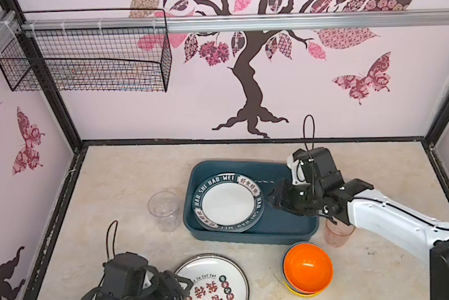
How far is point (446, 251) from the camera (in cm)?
48.8
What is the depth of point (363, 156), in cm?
120.1
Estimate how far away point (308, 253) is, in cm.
85.6
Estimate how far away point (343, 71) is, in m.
1.098
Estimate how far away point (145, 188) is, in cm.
111.9
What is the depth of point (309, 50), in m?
1.042
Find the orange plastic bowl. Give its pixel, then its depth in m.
(308, 268), 0.867 m
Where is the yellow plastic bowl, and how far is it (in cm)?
(300, 294), 85.0 cm
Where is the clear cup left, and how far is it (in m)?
(164, 204), 1.047 m
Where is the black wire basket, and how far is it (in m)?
(30, 62), 0.996 m
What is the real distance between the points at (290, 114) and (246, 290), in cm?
59.9
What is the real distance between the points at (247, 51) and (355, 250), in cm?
61.6
